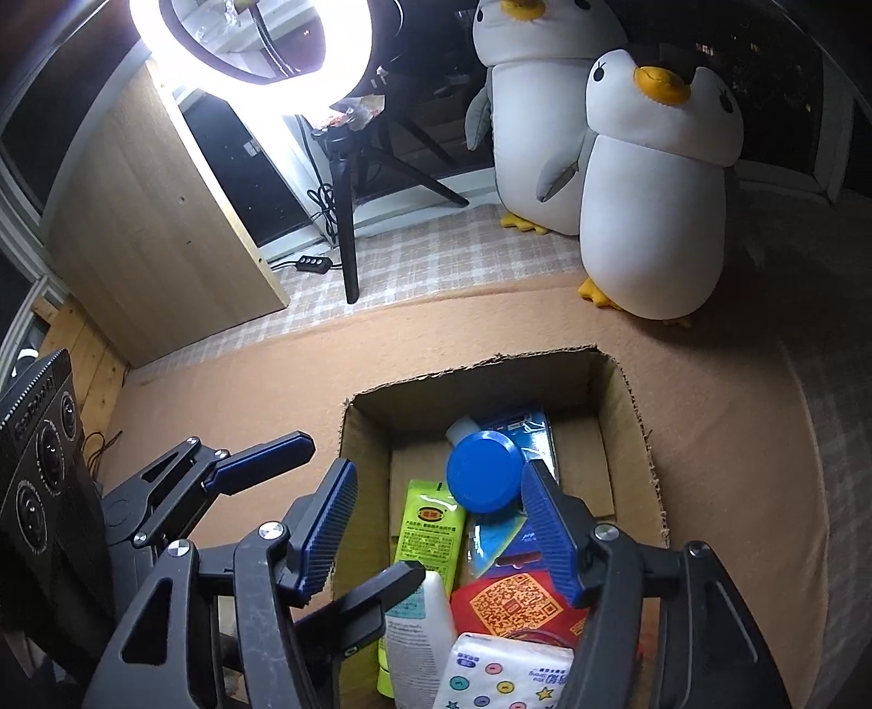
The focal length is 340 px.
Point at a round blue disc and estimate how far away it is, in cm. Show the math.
Location: (483, 471)
Endpoints: (485, 430), (485, 513)
Size in pixels = 513 - 430 = 83 px
True size ~ 5.0 cm
Depth = focal length * true size / size in pixels = 340 * 5.0 / 83 = 20.5 cm
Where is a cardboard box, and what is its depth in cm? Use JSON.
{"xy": [395, 427], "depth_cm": 24.4}
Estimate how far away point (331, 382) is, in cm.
31.6
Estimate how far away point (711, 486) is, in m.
0.163
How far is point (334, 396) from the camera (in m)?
0.305
